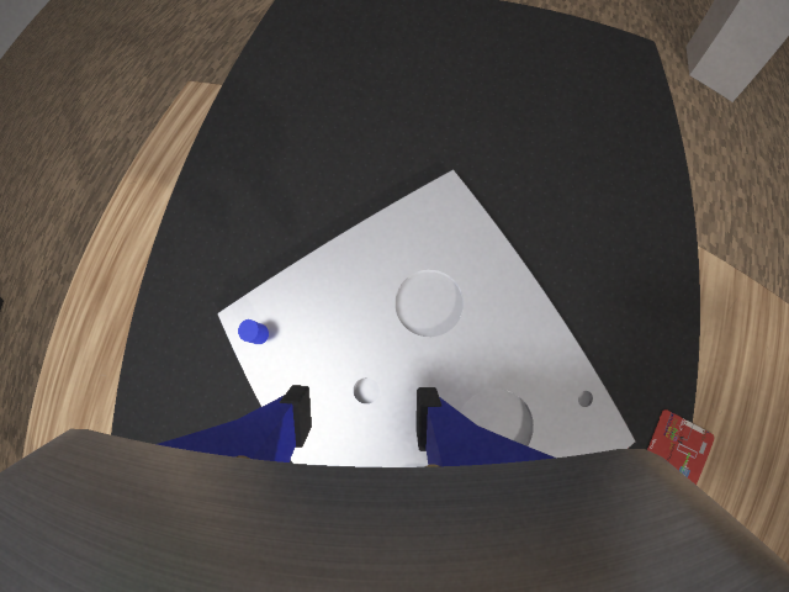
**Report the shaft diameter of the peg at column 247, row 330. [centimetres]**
1.3

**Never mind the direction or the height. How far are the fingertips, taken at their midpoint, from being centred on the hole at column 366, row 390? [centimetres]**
1.1

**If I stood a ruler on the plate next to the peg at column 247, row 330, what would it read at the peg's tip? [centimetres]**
1.5

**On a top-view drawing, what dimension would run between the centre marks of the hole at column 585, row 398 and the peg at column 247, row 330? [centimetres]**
19.0

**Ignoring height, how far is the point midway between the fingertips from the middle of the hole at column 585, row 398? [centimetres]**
11.2

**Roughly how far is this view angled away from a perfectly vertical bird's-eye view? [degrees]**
14

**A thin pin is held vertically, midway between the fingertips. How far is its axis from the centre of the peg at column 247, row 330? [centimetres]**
8.2

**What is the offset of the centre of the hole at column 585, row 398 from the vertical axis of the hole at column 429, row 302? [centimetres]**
10.4

